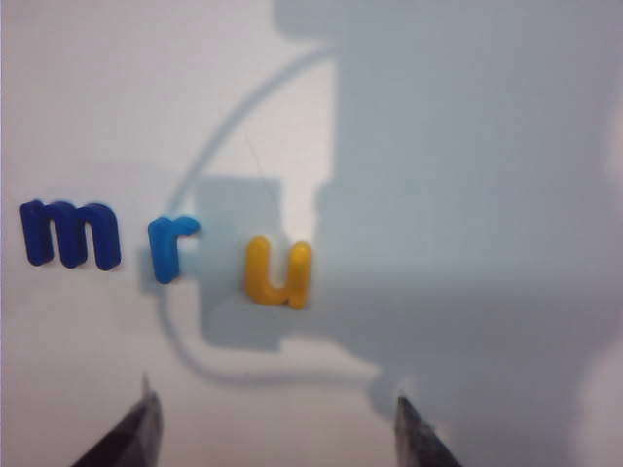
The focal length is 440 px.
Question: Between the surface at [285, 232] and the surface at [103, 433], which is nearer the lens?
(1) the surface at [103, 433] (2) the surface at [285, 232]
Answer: 2

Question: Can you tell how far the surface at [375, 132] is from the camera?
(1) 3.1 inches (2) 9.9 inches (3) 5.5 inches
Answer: 3

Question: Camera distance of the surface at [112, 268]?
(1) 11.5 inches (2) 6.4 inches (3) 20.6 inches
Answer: 2

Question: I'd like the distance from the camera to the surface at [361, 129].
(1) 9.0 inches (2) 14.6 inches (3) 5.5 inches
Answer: 3

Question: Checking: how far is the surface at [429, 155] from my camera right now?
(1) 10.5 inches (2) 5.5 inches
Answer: 2

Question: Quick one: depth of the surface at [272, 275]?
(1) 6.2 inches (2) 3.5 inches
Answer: 1

